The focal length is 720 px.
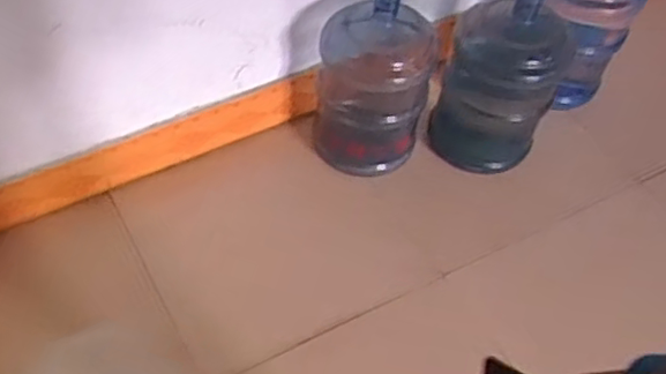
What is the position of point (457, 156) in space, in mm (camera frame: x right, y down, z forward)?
(334, -82, 2010)

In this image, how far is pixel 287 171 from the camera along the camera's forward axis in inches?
86.49

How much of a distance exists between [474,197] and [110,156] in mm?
1202

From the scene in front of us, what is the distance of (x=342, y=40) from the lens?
66.43 inches

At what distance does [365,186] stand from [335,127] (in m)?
0.500

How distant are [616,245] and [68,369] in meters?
1.791

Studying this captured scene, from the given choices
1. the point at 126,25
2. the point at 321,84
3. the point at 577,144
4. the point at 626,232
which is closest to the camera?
the point at 126,25

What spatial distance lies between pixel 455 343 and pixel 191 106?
0.866m

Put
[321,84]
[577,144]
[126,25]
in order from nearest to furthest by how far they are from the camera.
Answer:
[126,25], [321,84], [577,144]

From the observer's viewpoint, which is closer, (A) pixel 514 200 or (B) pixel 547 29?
(B) pixel 547 29

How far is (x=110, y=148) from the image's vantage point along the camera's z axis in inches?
69.79

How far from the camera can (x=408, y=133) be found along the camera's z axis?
194.3 cm

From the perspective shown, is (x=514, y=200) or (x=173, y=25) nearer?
(x=173, y=25)

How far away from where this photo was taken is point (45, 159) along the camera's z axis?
1.684 m

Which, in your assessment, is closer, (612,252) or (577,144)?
(612,252)

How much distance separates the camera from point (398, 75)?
172.5cm

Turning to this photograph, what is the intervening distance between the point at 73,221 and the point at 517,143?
119.4cm

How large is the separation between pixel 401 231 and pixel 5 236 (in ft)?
4.001

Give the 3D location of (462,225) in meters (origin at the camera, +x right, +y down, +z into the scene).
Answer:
(0.417, 0.127, 2.414)

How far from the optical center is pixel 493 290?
1.791m

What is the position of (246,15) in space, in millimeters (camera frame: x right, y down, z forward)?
(-209, -412, 1740)

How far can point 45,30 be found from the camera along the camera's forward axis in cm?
146.5

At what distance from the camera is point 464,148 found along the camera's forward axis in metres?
1.975
